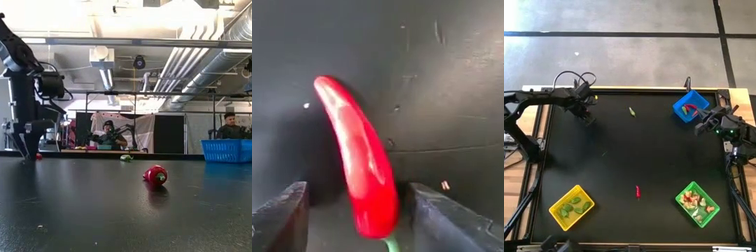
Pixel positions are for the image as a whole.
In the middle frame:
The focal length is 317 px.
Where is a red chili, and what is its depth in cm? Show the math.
Position in the image: (355, 156)
Edge pixels: (345, 173), (389, 160)
Apparent size = √((389 - 345)² + (173 - 160)²) = 46 px
True size ≈ 1.5 cm
Distance from the camera = focal length × true size / apparent size = 317 × 1.5 / 46 = 10.3 cm
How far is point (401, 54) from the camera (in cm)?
10.1
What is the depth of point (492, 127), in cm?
10.2
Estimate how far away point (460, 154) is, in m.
0.104
